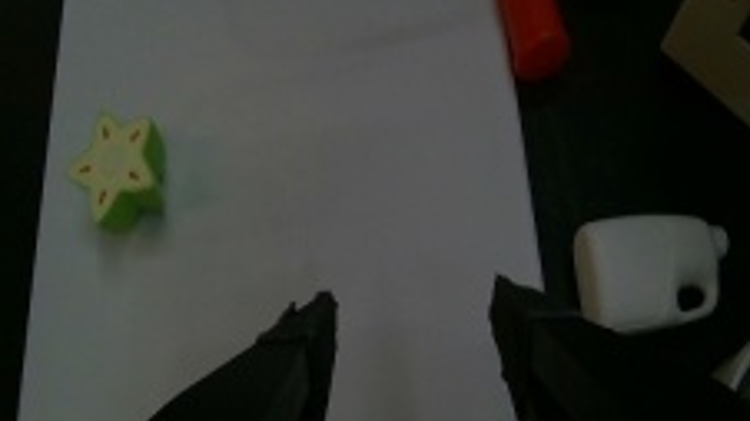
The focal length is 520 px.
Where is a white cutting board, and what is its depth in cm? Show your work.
Position in the image: (303, 18)
Endpoints: (39, 233), (530, 205)
Size in pixels = √((530 − 39)² + (233 − 205)²) = 492 px
True size ≈ 26.3 cm
Distance from the camera = focal length × true size / size in pixels = 520 × 26.3 / 492 = 27.8 cm
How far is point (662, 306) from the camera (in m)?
0.224
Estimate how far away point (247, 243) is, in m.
0.268
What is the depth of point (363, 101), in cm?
28.3
